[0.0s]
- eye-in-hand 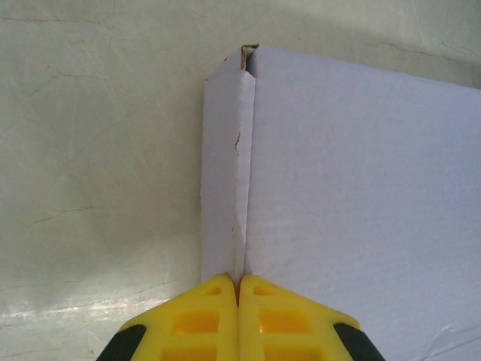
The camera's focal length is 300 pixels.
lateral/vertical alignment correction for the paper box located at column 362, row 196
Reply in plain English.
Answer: The offset is 4.6 cm to the right and 1.9 cm up.
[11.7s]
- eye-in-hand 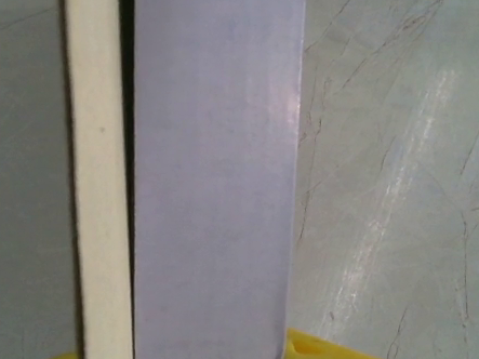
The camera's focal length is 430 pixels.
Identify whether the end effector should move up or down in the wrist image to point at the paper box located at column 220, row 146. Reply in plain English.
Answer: Up in the wrist-cam view.
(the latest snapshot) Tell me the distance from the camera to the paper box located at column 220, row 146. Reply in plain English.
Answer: The depth is 6.1 cm.
